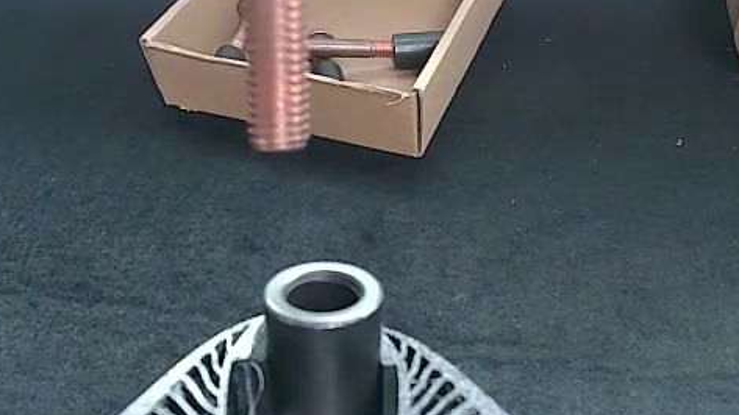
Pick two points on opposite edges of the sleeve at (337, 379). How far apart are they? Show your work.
Real size ≈ 2.0 cm
Opposite edges: (266, 379), (381, 379)
Size in the image = 381 - 266 = 115 px
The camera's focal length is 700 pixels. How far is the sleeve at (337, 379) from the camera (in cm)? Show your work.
Distance = focal length · real size / size in the image = 700 · 2.0 / 115 = 12.2 cm
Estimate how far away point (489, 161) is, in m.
0.341
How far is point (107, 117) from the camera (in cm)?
39.3
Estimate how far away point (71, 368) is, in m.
0.282
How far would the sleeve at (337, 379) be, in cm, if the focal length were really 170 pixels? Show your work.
Distance = focal length · real size / size in the image = 170 · 2.0 / 115 = 3.0 cm
